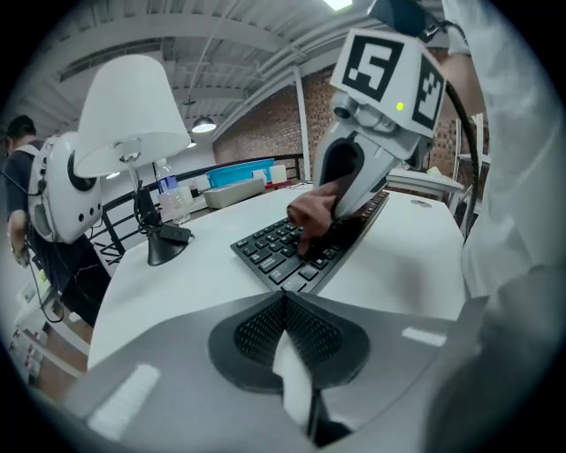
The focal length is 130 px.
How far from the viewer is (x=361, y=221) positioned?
0.206 m

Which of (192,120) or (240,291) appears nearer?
(240,291)

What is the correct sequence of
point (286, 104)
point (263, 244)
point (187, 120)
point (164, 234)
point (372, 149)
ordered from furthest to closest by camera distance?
point (187, 120) → point (286, 104) → point (164, 234) → point (263, 244) → point (372, 149)

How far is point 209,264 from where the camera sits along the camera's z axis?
7.26 inches

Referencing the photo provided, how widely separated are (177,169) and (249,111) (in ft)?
11.013

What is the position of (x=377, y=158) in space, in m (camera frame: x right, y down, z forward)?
(0.090, -0.064, 0.104)

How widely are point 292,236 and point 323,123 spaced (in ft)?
7.716

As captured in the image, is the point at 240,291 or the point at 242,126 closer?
the point at 240,291

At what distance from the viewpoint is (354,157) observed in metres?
0.158

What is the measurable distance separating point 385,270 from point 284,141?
2.968m

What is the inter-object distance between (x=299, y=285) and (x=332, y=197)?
0.102 m

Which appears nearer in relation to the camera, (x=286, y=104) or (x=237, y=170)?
(x=237, y=170)

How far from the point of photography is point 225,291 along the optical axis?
137 mm

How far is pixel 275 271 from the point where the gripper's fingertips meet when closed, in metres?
0.029

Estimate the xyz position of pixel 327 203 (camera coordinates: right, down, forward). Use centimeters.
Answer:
(5.0, -2.5, 14.3)

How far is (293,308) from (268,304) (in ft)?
0.072

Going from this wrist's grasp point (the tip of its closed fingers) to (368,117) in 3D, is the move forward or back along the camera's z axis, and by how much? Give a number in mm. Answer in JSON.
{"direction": "back", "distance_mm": 22}

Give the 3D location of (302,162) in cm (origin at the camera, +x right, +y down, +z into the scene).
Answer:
(36.7, -117.4, 230.0)

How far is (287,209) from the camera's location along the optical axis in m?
0.154

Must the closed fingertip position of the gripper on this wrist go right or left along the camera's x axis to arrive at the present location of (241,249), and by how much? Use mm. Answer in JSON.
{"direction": "left", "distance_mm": 64}

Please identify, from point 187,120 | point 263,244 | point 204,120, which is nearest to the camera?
point 263,244

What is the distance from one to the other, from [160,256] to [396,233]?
0.423 meters

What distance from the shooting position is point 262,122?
2.683m

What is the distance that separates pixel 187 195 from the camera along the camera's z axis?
55.0 centimetres

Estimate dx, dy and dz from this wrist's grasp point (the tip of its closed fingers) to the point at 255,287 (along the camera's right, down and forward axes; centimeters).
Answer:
(-3.9, 1.5, 3.0)

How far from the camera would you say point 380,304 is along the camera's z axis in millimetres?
96

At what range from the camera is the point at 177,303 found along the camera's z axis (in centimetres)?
12.2
